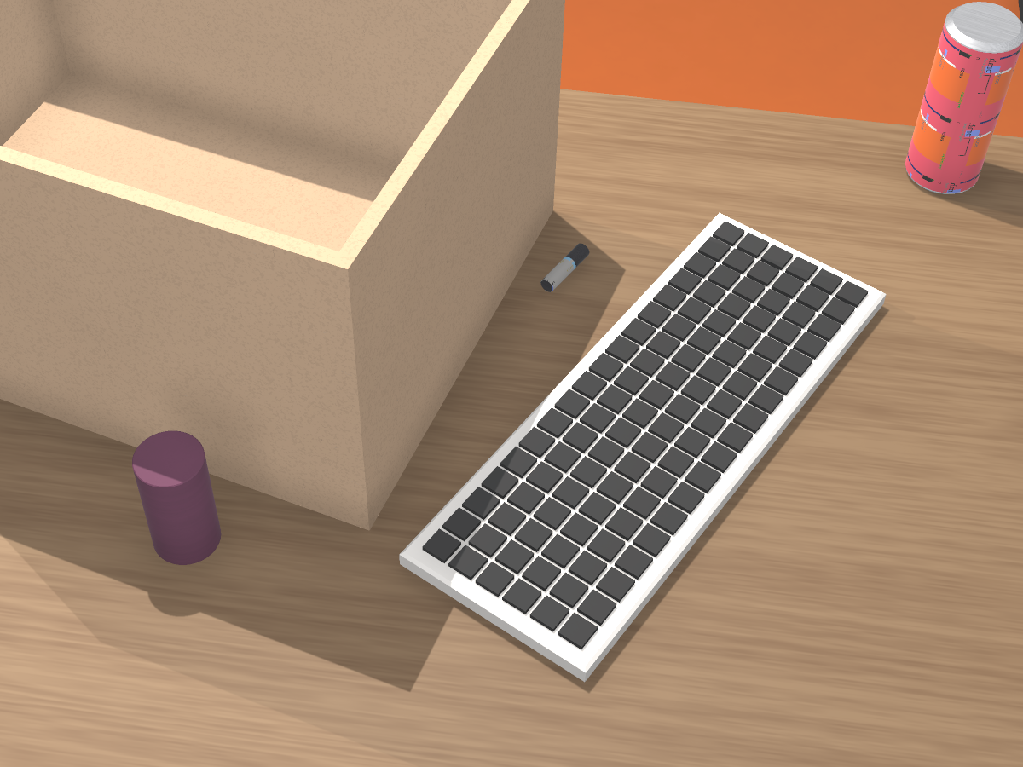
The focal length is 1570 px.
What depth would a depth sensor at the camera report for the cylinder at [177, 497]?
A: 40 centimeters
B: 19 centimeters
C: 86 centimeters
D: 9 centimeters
C
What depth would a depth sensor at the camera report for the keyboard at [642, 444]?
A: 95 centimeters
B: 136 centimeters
A
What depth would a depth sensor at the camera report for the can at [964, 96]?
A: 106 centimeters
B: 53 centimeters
A
